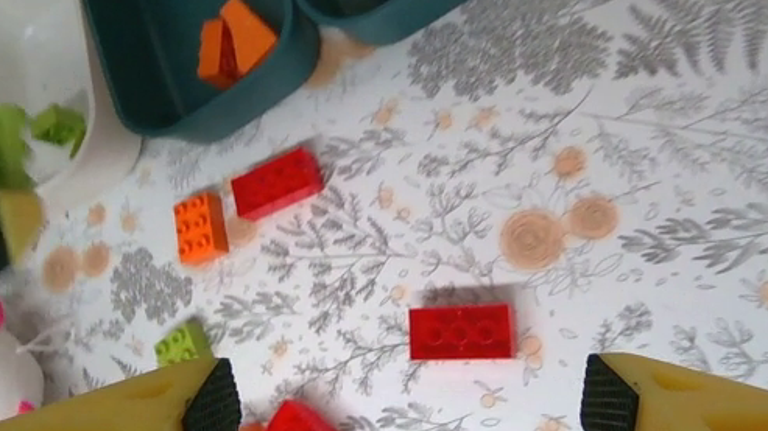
> A hand reaching in from which edge of the photo is more likely to knock the orange square brick seen at (200, 226), right or left?
left
> To set a sponge in the same half of the image as the orange square brick seen at (200, 226), should the robot put it in the right or left half?
left
